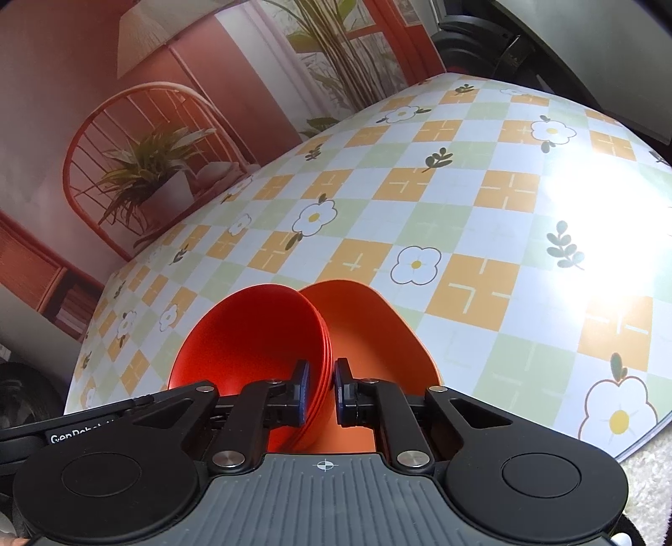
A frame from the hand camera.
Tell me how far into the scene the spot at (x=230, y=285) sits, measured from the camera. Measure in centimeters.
36.0
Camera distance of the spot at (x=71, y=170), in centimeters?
49.2
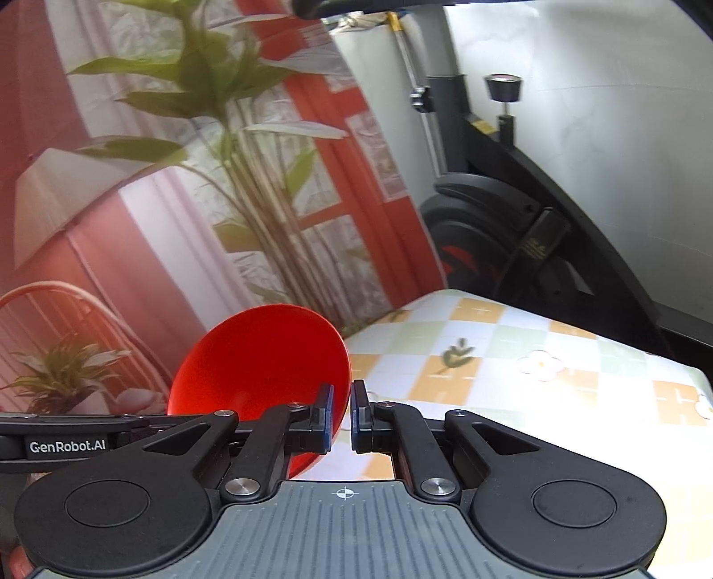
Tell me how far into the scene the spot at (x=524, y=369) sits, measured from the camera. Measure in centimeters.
25.3
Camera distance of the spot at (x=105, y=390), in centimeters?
48.9
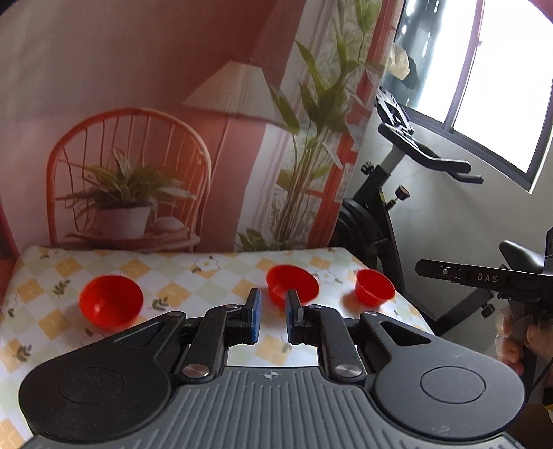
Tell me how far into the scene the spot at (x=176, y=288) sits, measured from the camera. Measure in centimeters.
49.8
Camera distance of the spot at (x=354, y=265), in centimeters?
75.7
